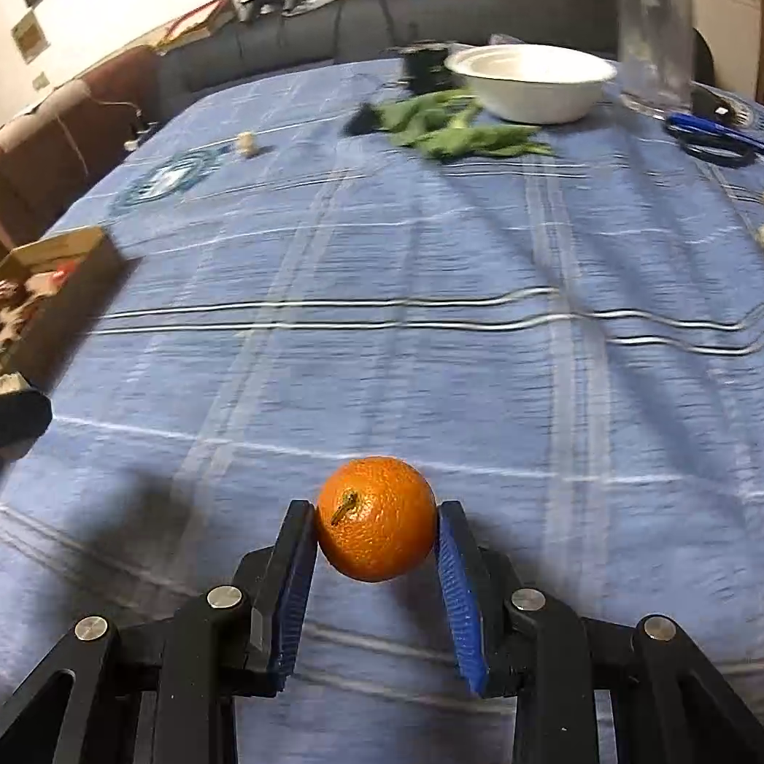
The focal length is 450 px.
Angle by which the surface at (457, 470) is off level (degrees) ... 0°
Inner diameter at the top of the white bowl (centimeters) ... 13.2cm
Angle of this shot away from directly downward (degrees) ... 38°
